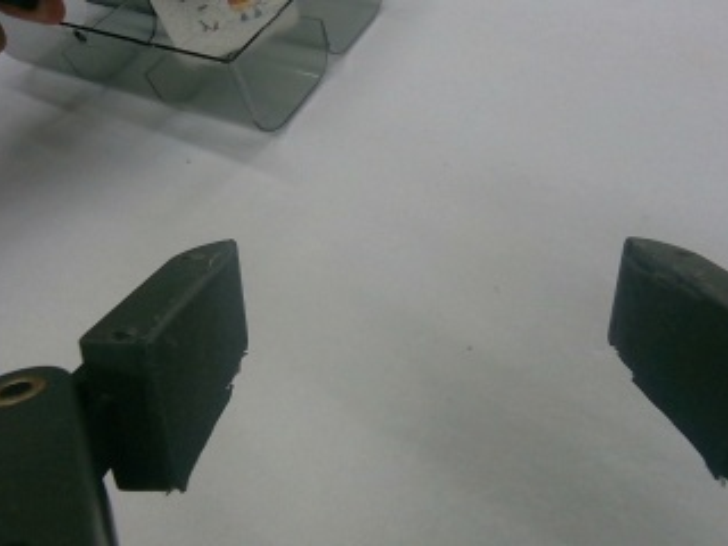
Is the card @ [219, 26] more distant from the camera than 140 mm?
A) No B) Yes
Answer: B)
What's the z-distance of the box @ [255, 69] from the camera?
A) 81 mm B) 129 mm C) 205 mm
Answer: C)
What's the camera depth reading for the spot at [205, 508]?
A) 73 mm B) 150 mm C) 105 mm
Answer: B)
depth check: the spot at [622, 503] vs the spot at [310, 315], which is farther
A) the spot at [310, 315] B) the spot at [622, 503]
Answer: A)
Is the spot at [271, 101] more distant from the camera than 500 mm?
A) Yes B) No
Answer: B)
